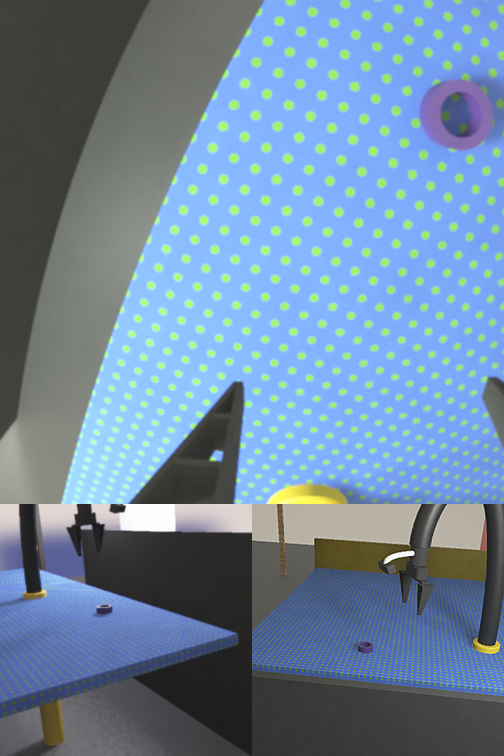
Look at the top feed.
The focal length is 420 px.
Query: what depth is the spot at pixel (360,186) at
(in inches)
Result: 11.4 in
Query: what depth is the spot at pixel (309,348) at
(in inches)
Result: 13.1 in
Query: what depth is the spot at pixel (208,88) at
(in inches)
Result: 35.0 in
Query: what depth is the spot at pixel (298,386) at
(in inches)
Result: 13.6 in
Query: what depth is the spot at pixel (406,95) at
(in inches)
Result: 10.5 in
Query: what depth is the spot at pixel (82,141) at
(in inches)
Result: 36.2 in
